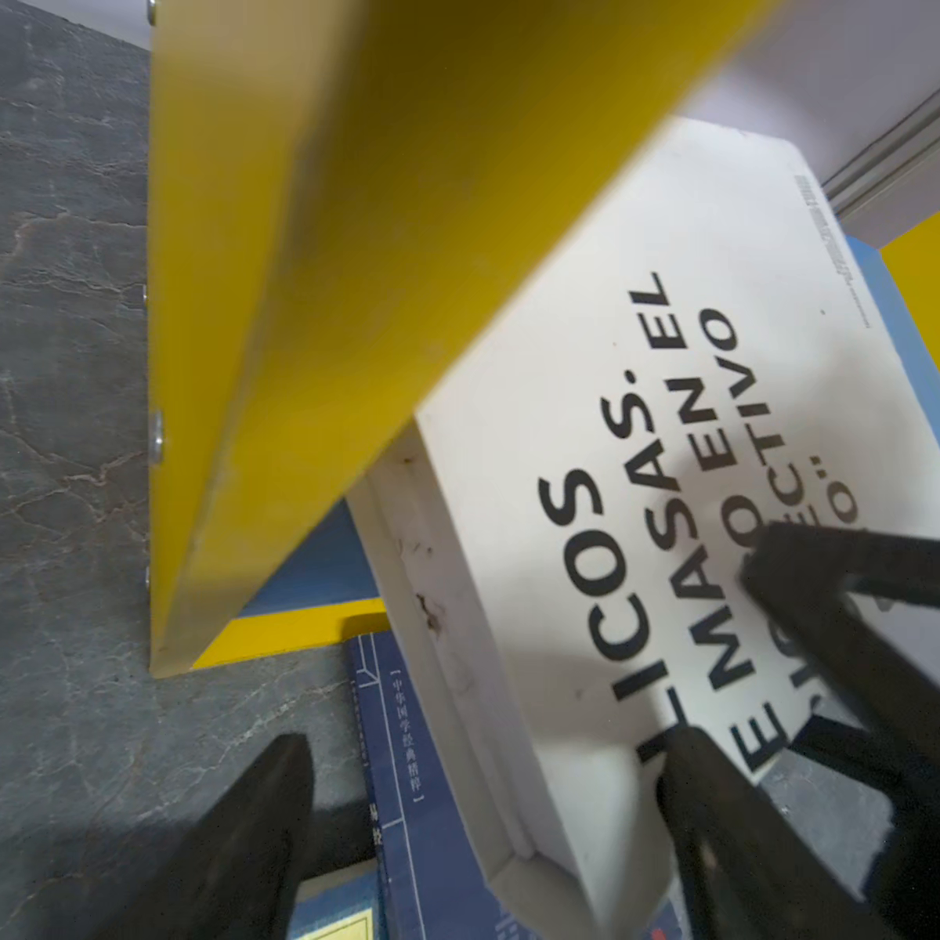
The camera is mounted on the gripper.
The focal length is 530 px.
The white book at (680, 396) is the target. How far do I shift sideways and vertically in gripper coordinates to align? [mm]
right by 51 / up by 43
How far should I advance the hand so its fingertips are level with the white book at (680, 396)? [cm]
6.1
